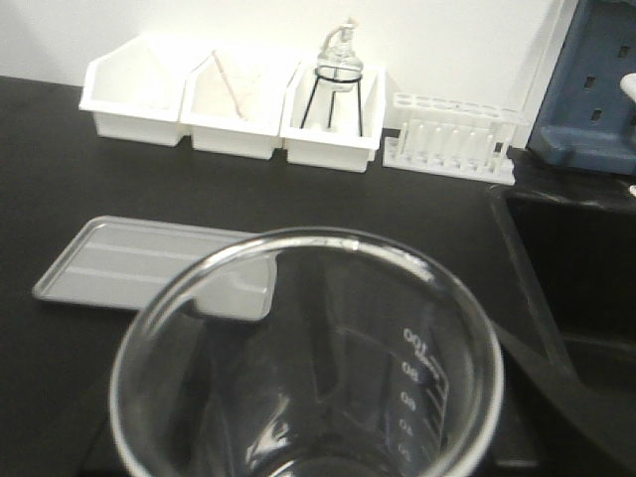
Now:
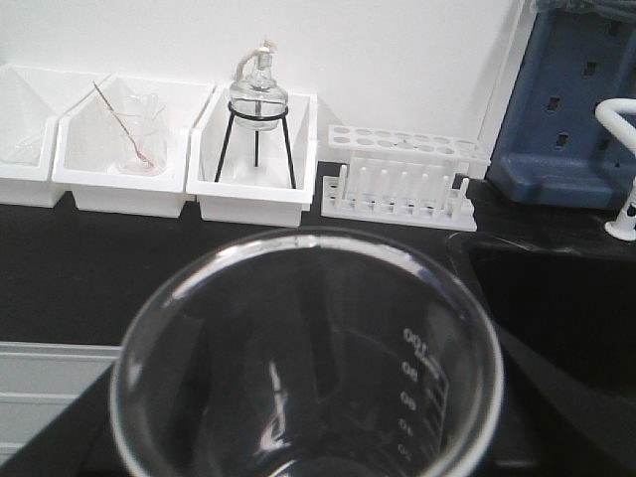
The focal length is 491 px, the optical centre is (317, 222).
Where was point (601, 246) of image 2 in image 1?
[624, 203]
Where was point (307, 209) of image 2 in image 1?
[372, 158]
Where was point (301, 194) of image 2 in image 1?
[370, 141]
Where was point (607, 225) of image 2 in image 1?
[631, 188]
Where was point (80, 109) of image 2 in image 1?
[201, 70]
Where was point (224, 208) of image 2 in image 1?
[306, 152]
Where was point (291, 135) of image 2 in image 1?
[363, 97]
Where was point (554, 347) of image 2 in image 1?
[577, 291]
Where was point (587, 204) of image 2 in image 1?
[615, 169]
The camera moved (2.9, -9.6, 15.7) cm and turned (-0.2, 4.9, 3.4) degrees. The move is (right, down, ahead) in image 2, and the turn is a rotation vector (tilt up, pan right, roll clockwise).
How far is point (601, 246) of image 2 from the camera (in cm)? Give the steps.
Same point in image 1: (624, 203)
Lens distortion: small
Corrected for the turn = (624, 203) rotated by (0.2, -4.9, -3.4) degrees = (567, 186)
Shift in y = 186 - 246 = -60 px
Pixels from centre = 186 - 222 = -36 px
Depth = (focal length * move down - pixels from centre * move ahead) / shift = (491 * (-9.6) - (-36) * 15.7) / (-60) = (-4713.6 - (-565.2)) / (-60) = -4148.4 / (-60) = 69.1 cm
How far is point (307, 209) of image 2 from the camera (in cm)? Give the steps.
Same point in image 1: (372, 158)
Lens distortion: small
Corrected for the turn = (372, 158) rotated by (0.2, -4.9, -3.4) degrees = (326, 155)
Shift in y = 155 - 209 = -54 px
Pixels from centre = 155 - 222 = -67 px
Depth = (focal length * move down - pixels from centre * move ahead) / shift = (491 * (-9.6) - (-67) * 15.7) / (-54) = (-4713.6 - (-1051.9)) / (-54) = -3661.7 / (-54) = 67.8 cm
